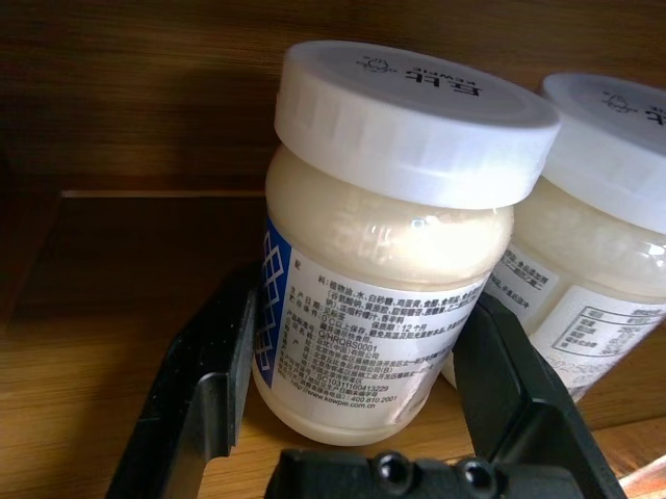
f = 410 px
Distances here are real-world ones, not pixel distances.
The vector from the spot at x=207, y=52 to the spot at x=416, y=477 has a length of 16 centimeters.
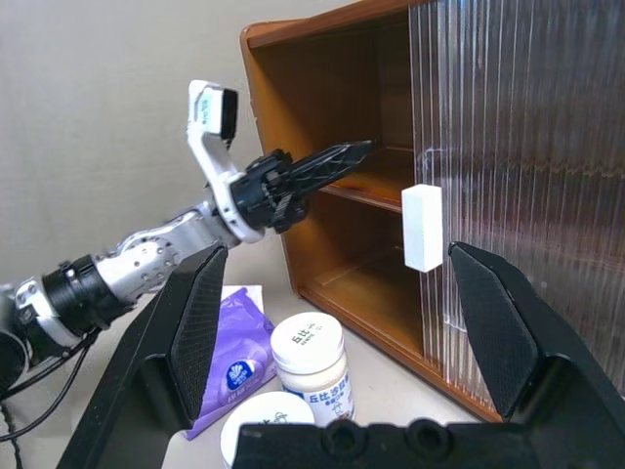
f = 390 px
The vector from the spot at x=293, y=437 to the spot at x=294, y=120 has a length of 37 centimeters.
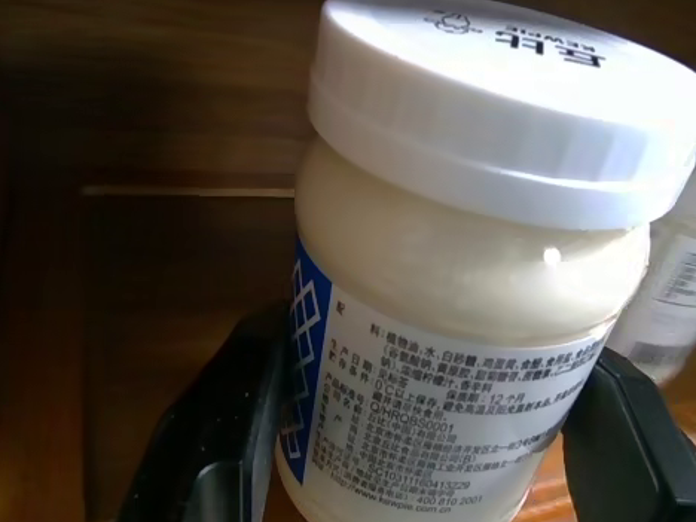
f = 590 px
The vector from the spot at x=503, y=354 to the spot at x=33, y=393 has a length of 12 centimeters.
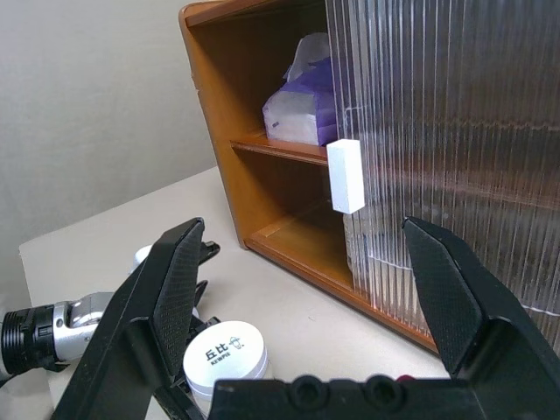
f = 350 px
The vector from the spot at x=250, y=372 to the spot at x=58, y=157 has a length of 97 centimeters.
